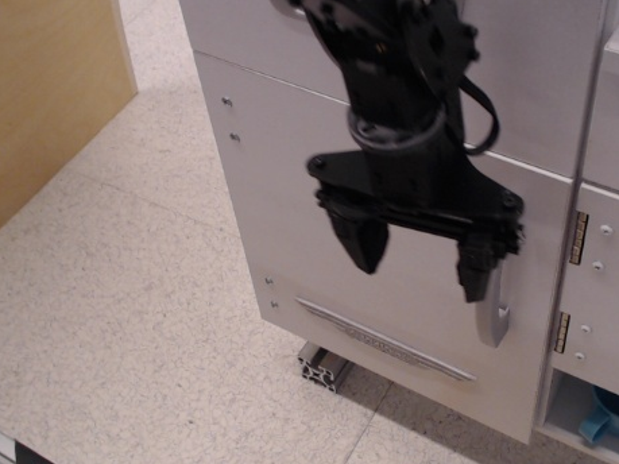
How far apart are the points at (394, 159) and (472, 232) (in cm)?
5.2
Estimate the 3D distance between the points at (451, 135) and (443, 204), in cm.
3.1
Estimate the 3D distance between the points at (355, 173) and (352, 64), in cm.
8.0
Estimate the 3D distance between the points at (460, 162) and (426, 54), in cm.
8.8
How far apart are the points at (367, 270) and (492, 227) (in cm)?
8.4
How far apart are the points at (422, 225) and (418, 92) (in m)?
0.084
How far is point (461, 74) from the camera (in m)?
0.322
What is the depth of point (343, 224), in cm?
38.5
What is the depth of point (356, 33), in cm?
31.2
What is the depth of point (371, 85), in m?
0.307
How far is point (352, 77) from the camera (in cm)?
30.9
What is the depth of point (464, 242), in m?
0.362
